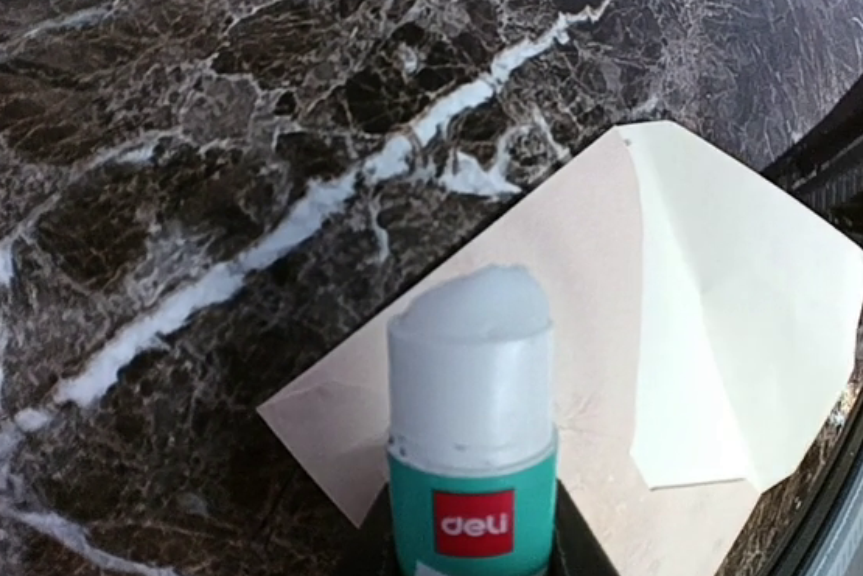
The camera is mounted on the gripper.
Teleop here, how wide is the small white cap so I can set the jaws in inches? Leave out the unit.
0.8
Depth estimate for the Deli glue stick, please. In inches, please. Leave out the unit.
2.2
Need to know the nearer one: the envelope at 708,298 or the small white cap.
small white cap
